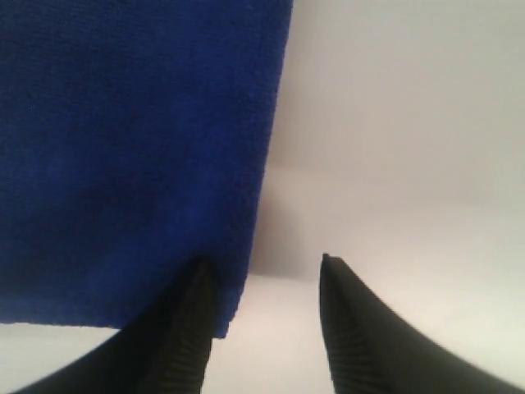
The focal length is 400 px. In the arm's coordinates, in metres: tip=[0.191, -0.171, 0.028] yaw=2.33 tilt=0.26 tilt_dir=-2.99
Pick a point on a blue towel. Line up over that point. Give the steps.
Blue towel: at (137, 103)
Where the gripper would land: (261, 273)
Offset right in the image ≈ -0.036 m
Offset up in the image ≈ 0.054 m
Image right, in the arm's axes = (cos(yaw), sin(yaw)) = (cos(2.33), sin(2.33)) = (-0.688, 0.725)
Image up, in the arm's axes = (-sin(yaw), cos(yaw)) = (-0.725, -0.688)
Move = offset right * image right + offset up * image up = -0.036 * (-0.688, 0.725) + 0.054 * (-0.725, -0.688) = (-0.014, -0.063) m
Target = tip + move = (0.191, -0.171) + (-0.014, -0.063) = (0.177, -0.234) m
Length of the move = sqrt((-0.014)^2 + (-0.063)^2) = 0.065 m
Already lined up (within 0.02 m)? 0.065 >= 0.02, so no
